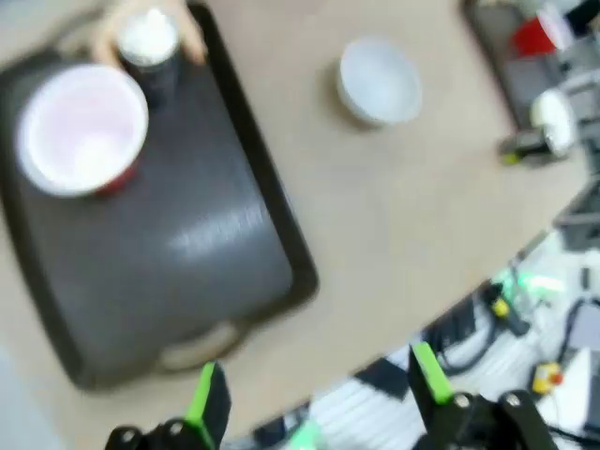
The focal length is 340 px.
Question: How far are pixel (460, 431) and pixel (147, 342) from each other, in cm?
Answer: 31.5 cm

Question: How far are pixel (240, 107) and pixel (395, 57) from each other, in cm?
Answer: 21.1 cm

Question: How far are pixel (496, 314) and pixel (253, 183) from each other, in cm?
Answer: 65.7 cm

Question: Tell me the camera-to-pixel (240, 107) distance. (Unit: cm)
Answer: 33.5 cm

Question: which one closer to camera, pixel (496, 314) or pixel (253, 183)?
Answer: pixel (253, 183)

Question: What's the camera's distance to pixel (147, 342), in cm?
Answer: 31.1 cm

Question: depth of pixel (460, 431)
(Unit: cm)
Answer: 7.4 cm

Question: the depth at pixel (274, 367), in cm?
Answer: 36.0 cm

